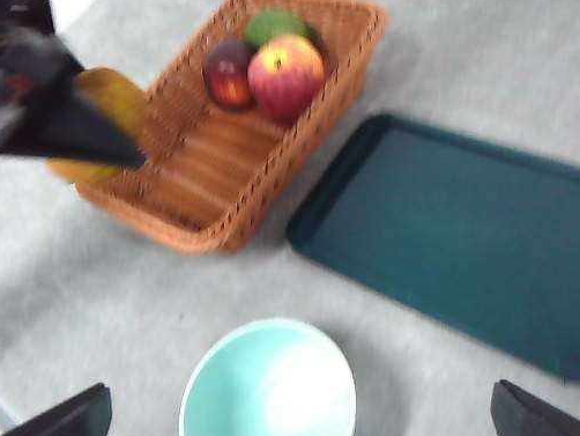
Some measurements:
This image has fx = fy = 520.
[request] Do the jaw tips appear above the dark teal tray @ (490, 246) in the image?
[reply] nope
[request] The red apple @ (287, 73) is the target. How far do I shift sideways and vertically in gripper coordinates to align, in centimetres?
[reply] left 1.3 cm; up 7.0 cm
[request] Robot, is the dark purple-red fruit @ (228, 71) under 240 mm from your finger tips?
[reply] nope
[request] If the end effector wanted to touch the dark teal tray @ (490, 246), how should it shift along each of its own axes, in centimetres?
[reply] right 14.3 cm; down 5.2 cm; forward 27.1 cm
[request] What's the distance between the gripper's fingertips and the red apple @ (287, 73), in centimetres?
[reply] 38.6 cm
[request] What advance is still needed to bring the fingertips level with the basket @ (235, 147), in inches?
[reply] 16.8 in
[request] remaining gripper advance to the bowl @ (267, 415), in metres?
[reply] 0.221 m
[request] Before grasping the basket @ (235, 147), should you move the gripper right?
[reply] nope
